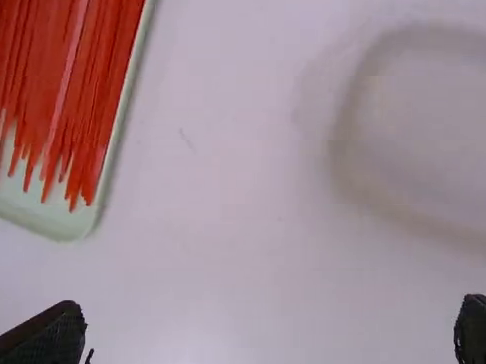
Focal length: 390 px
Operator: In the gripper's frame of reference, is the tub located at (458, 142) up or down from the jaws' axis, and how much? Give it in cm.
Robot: down by 2.6
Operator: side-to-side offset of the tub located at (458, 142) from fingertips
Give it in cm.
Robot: right by 13.2
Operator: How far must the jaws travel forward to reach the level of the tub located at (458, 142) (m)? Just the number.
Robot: 0.190
